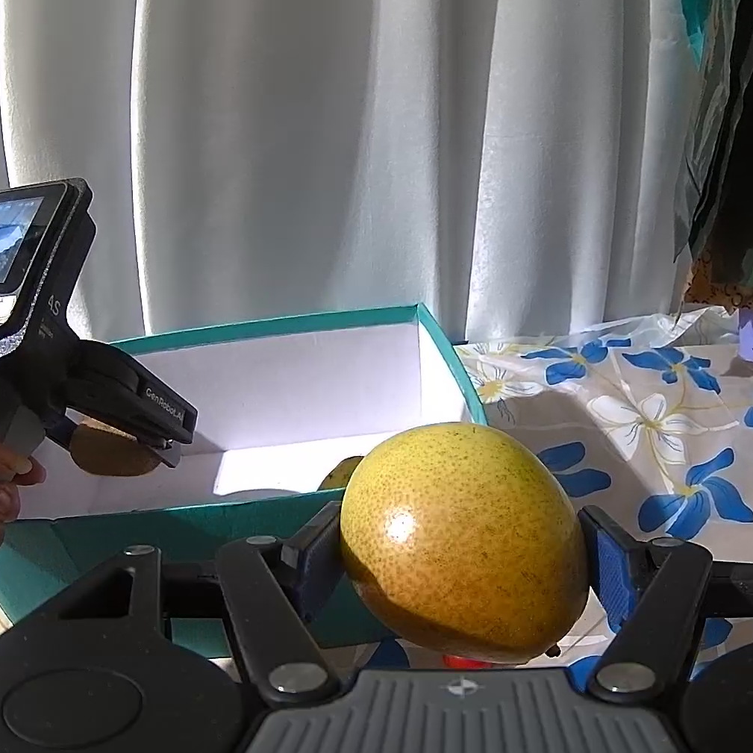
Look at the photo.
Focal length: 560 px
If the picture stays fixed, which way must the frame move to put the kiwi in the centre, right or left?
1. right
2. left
2
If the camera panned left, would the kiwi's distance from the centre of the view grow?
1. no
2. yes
1
